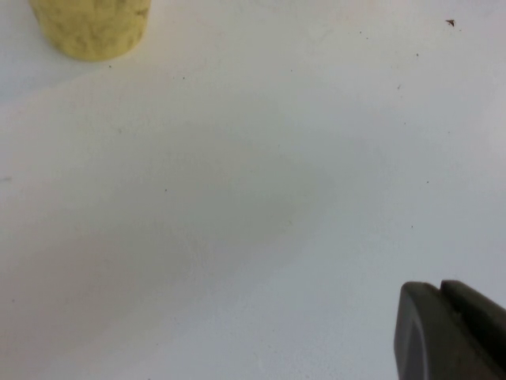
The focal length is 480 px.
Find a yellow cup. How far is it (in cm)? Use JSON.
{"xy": [90, 29], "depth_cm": 24.6}
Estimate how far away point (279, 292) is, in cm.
23.8
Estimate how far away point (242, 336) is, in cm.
22.8
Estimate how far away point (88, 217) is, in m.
0.241
